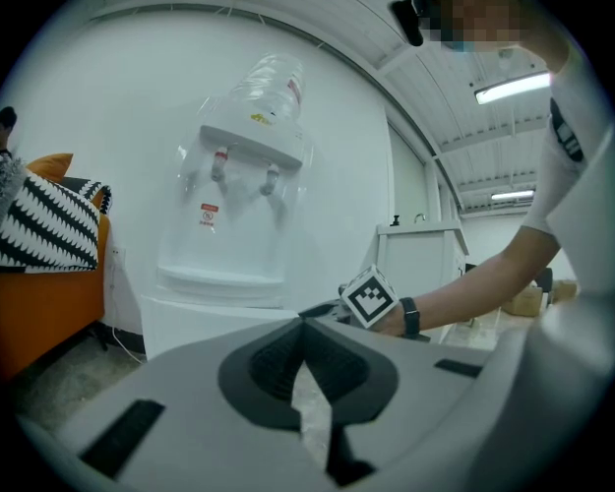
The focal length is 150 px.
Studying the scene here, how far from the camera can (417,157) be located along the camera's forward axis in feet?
6.731

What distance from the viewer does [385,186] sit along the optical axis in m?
1.060

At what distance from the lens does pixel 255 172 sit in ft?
1.015

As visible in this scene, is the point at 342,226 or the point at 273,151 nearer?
the point at 273,151

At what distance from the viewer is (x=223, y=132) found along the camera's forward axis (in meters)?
0.241

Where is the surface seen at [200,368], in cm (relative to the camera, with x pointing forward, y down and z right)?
(3.9, 4.6, -4.0)

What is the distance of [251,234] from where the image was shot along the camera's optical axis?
0.307 m

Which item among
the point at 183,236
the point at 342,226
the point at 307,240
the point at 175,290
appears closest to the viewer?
the point at 175,290

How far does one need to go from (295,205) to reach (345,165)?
69.4 centimetres

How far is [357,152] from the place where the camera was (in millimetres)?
911

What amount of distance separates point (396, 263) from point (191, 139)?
1075 mm

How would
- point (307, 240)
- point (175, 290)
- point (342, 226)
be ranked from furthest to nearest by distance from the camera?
point (342, 226) → point (307, 240) → point (175, 290)

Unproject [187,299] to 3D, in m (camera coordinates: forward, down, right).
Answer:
(0.211, 0.095, -0.212)

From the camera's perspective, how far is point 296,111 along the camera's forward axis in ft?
1.397

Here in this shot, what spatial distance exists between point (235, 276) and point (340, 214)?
0.664m

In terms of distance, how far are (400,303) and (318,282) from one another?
50.6 cm

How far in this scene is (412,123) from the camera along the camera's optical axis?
1.545 meters

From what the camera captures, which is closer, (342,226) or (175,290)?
(175,290)

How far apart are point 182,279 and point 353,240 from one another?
31.64 inches

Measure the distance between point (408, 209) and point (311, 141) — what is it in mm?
1493

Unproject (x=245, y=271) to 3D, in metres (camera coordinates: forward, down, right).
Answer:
(0.298, 0.054, -0.131)

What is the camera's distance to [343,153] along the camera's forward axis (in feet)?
2.748

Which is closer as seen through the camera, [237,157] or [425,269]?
[237,157]
